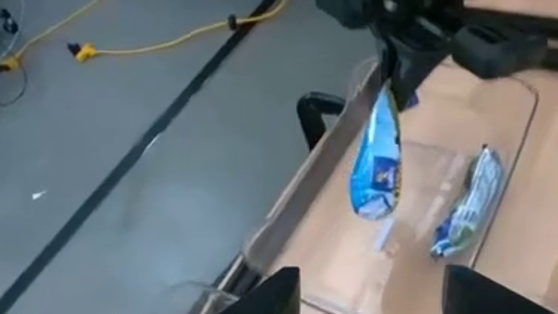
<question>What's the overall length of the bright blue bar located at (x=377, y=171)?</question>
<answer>99 millimetres</answer>
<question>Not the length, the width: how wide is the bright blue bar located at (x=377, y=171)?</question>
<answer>31 millimetres</answer>
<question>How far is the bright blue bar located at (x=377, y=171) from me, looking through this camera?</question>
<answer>336 millimetres</answer>
